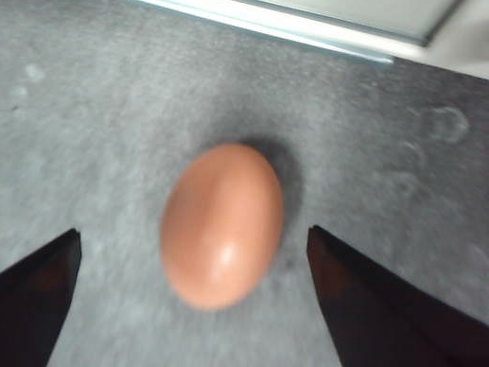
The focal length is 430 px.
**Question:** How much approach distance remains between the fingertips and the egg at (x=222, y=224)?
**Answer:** 2.1 centimetres

